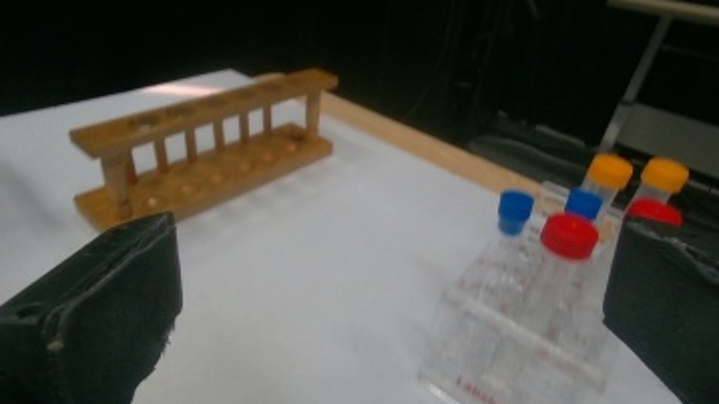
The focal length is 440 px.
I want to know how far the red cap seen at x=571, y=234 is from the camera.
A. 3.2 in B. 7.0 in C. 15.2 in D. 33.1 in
B
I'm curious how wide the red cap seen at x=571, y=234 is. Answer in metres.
0.020 m
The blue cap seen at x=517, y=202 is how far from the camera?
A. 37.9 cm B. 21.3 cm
B
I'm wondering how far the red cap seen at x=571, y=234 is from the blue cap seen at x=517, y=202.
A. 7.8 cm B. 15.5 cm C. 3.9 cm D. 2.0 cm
C
